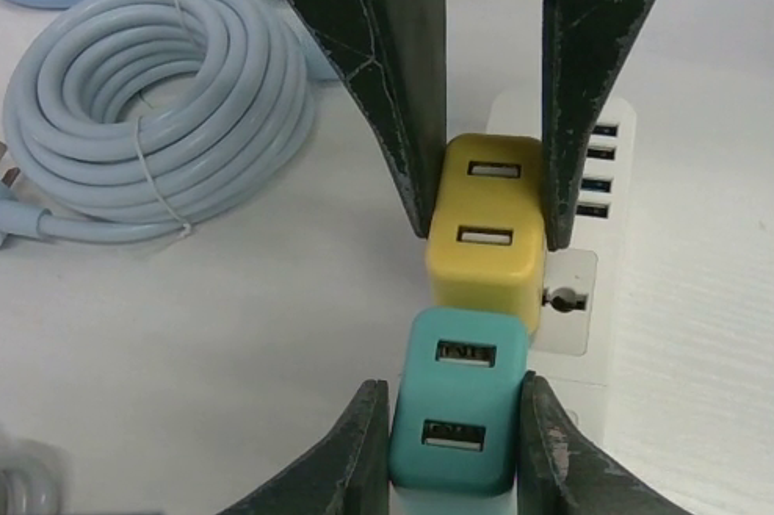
### Moving forward 70 mm, would the gripper's fingertips go farther than the yellow plug at <486, 234>? Return a boolean.
true

### Answer down or up: on screen, which way is the yellow plug at <486, 234> from the teal plug at <467, 352>?
up

